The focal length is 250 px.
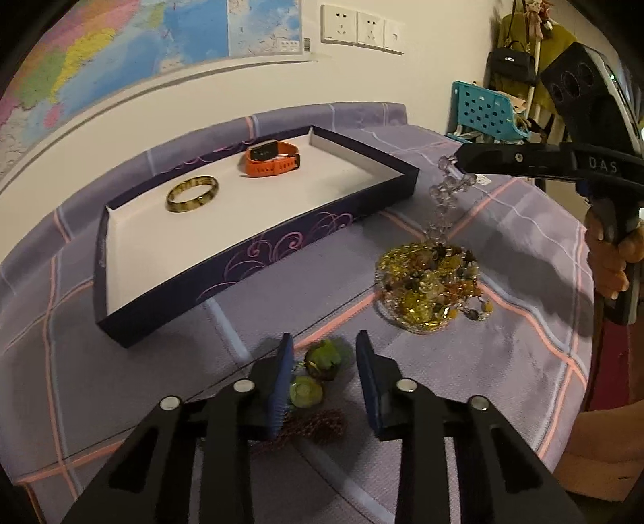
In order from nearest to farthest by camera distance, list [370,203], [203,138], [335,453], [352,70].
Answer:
[335,453] < [370,203] < [203,138] < [352,70]

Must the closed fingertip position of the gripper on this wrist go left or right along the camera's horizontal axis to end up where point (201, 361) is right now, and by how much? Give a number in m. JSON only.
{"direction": "left", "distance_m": 0.069}

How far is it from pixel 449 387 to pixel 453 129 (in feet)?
3.15

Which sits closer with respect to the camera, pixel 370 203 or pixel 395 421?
pixel 395 421

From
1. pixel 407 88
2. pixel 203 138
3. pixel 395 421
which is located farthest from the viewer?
pixel 407 88

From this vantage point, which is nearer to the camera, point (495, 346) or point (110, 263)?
point (495, 346)

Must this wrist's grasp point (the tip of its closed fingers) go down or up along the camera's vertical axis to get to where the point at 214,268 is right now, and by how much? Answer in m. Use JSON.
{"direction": "up", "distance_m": 0.041}

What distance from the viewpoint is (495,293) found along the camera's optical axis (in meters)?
0.16

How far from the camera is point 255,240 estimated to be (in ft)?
0.48

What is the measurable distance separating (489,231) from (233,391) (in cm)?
25.7

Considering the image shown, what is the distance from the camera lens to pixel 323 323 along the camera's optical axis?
0.14 metres

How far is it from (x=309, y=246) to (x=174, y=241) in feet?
0.40

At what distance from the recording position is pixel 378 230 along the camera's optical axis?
7.92 inches

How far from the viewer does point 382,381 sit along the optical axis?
80mm

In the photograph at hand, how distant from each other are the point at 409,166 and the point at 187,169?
0.829ft

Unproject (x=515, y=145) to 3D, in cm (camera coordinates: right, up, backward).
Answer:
(11.3, 7.8, -9.6)

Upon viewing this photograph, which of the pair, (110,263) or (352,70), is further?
(352,70)

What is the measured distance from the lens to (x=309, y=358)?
121mm

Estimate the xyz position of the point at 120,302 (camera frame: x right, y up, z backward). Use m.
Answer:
(-0.159, -0.019, -0.145)

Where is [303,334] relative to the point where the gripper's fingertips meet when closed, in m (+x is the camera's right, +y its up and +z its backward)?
(-0.011, 0.003, -0.009)

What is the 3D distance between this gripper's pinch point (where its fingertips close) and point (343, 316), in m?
0.02

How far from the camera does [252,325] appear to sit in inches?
5.58

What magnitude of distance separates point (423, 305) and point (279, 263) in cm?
10.3

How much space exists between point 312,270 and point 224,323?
0.226ft

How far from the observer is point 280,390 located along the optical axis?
8.0 centimetres

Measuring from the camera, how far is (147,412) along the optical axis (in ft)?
0.32

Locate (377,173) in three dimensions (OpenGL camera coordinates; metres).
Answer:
(0.064, 0.123, -0.264)
